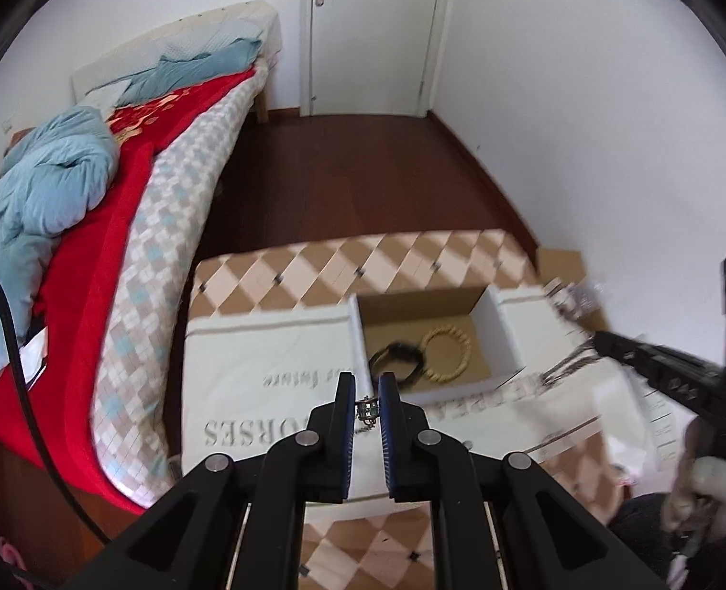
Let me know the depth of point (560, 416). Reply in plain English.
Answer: It's 0.321 metres away.
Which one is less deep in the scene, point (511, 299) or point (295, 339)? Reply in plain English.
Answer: The closer one is point (295, 339).
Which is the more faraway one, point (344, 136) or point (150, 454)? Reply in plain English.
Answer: That would be point (344, 136).
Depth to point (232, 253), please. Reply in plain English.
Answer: Somewhere near 1.021 metres.
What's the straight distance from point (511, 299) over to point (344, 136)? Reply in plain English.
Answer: ~1.588 metres
